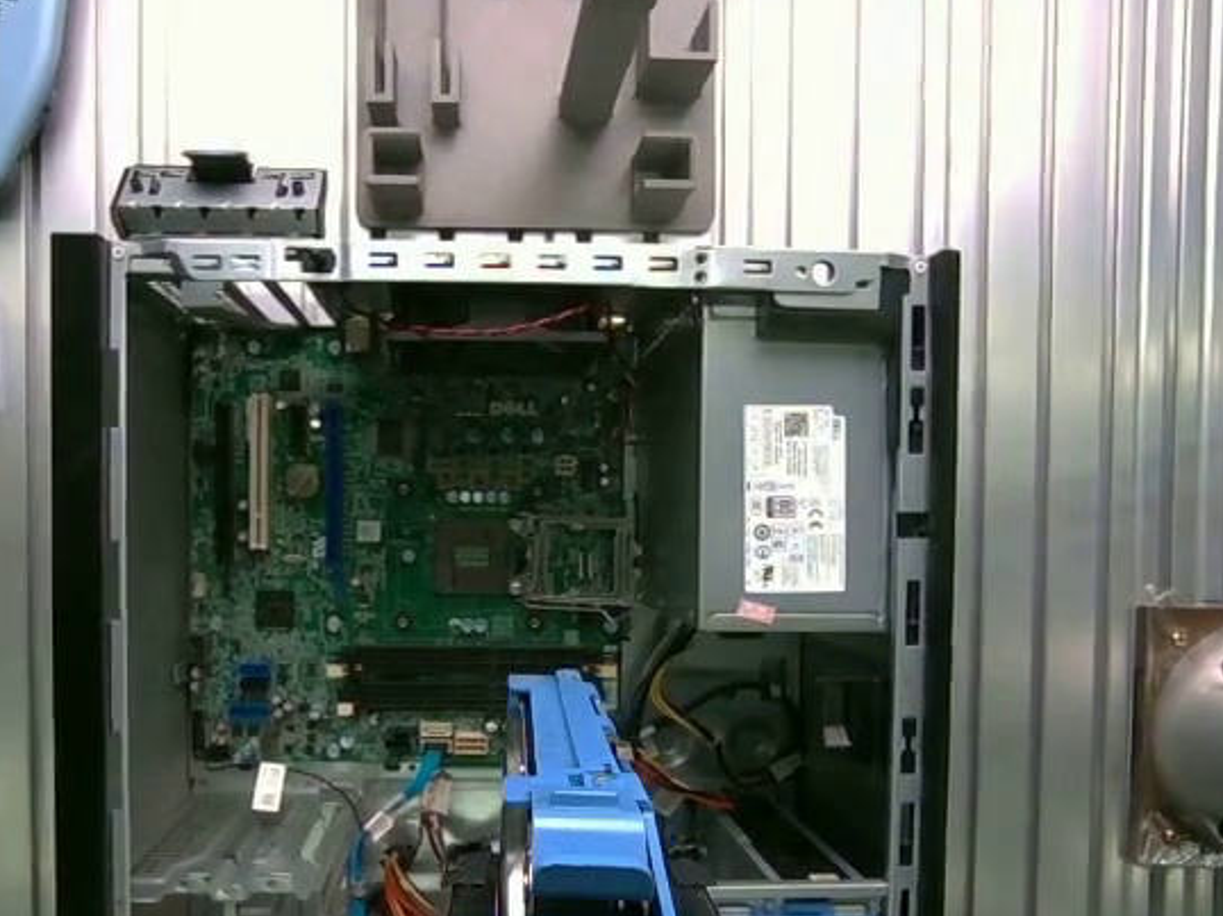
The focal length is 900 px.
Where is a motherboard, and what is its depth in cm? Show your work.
Location: (412, 535)
Edges: (192, 547), (633, 547)
Size in pixels = 633 - 192 = 441 px
True size ≈ 24.5 cm
Distance from the camera = focal length * true size / size in pixels = 900 * 24.5 / 441 = 50.0 cm
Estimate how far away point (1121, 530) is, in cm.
54.0
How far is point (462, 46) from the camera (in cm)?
51.0
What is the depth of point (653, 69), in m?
0.49
